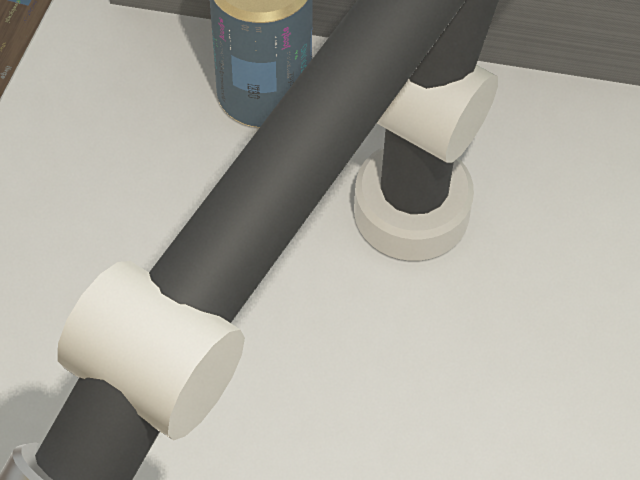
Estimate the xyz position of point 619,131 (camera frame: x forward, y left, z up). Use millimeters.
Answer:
(1042, -207, 75)

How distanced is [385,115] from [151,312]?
25.8 cm

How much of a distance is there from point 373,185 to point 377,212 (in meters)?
0.021

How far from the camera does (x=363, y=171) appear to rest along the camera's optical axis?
3.218 feet

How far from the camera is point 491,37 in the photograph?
3.438ft

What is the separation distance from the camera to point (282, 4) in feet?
3.082

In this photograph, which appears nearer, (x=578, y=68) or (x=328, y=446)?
(x=328, y=446)

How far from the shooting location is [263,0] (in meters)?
0.941

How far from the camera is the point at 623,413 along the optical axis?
93.3 cm

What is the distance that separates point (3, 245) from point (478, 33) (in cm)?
35.1

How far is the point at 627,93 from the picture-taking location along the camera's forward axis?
105.9 cm

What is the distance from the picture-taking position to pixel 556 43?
1040 mm

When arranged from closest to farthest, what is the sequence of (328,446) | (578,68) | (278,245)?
(278,245) < (328,446) < (578,68)

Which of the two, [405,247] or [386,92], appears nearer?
[386,92]

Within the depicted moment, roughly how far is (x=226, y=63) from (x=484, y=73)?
0.648 feet

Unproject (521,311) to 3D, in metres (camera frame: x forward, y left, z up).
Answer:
(0.969, -0.129, -0.046)

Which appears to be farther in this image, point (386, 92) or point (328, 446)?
point (328, 446)

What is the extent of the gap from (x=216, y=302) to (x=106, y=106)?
392 mm

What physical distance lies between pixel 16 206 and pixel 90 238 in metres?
0.057

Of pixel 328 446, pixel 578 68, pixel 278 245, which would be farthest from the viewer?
pixel 578 68

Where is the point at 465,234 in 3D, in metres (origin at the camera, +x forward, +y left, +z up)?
(0.998, -0.096, 0.004)

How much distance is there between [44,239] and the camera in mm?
991

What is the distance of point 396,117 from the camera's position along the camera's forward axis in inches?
34.43
